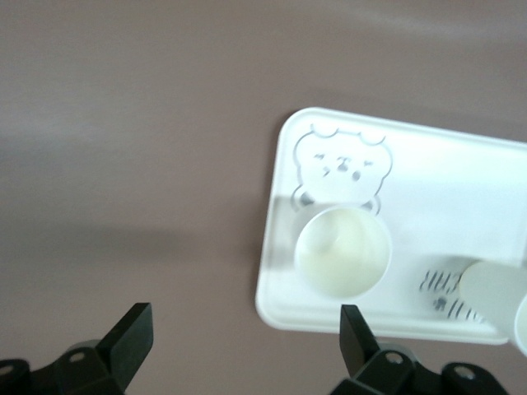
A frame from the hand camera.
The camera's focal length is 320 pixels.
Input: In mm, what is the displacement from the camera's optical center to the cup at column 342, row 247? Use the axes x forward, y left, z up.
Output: [327, -79, -47]
